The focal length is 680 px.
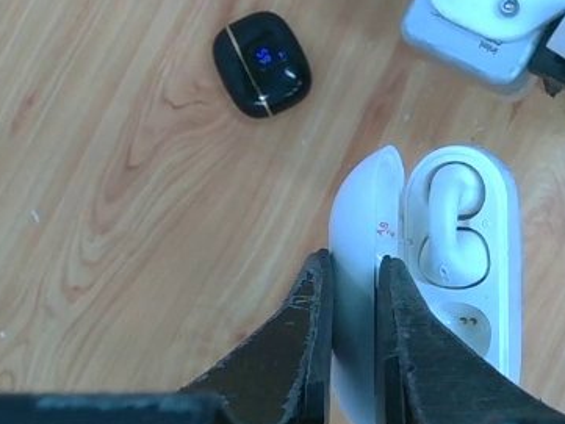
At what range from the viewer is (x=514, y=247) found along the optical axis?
0.147 m

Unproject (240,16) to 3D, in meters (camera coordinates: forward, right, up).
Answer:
(0.375, -0.022, 0.108)

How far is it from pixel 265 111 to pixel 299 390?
11.08 inches

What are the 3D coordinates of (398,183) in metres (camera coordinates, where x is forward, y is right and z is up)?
(0.145, 0.025, 0.006)

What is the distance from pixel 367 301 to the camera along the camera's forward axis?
13.5 centimetres

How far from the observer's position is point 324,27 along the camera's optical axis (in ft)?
1.207

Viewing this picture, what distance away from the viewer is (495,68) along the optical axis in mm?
190

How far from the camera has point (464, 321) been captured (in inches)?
5.71

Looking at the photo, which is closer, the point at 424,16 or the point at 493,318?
the point at 493,318

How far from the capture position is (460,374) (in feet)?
0.273

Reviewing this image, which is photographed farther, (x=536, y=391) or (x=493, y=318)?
(x=536, y=391)

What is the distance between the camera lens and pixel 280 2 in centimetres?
37.2

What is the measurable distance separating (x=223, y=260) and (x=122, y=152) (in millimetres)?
81

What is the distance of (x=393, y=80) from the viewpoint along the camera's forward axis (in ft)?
1.182

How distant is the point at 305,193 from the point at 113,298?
0.382 feet

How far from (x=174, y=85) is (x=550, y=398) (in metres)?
0.260

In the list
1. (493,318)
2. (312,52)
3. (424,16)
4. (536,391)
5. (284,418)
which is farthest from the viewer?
(312,52)

